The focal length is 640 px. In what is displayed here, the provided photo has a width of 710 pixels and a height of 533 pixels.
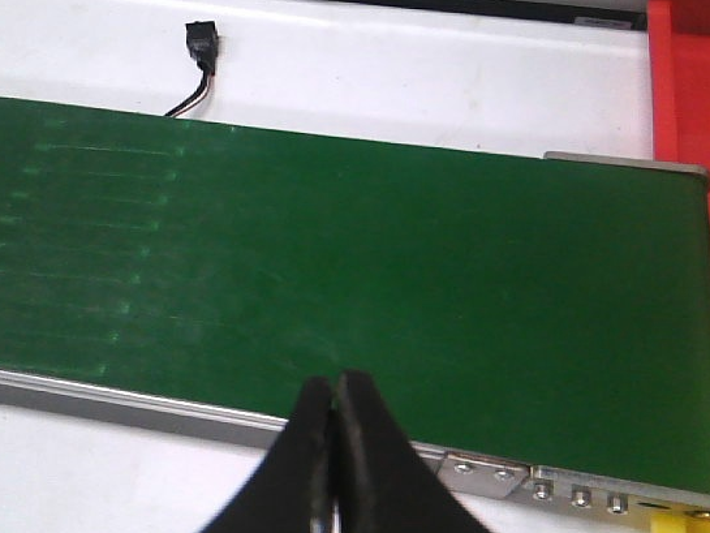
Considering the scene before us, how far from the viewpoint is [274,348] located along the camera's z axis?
0.279 meters

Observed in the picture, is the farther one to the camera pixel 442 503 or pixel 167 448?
pixel 167 448

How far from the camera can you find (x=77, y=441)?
0.333 metres

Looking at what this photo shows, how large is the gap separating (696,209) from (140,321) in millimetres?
261

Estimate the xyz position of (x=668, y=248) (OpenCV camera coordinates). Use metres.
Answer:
(0.141, -0.008, 0.296)

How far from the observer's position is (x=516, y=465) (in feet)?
0.840

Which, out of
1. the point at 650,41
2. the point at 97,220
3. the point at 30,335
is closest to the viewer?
the point at 30,335

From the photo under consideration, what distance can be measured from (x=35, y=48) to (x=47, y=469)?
307 millimetres

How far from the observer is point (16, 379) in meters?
0.278

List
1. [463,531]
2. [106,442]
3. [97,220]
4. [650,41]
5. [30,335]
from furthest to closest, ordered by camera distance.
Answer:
[650,41], [106,442], [97,220], [30,335], [463,531]

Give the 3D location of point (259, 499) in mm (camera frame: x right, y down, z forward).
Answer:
(-11, 27, 75)

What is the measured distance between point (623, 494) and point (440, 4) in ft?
1.170

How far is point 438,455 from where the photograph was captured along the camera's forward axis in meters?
0.260

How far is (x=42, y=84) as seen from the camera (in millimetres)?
448

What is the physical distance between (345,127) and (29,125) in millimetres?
189

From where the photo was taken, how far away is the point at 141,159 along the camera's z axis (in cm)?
32.7

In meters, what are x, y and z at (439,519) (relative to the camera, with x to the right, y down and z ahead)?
(0.009, 0.027, 0.071)

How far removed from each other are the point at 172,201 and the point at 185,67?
0.177 metres

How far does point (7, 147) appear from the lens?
33.4cm

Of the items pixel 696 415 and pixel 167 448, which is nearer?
pixel 696 415

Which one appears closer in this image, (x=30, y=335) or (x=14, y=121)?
(x=30, y=335)

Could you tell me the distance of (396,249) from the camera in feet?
0.983

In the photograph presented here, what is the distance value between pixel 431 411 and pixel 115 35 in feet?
1.214
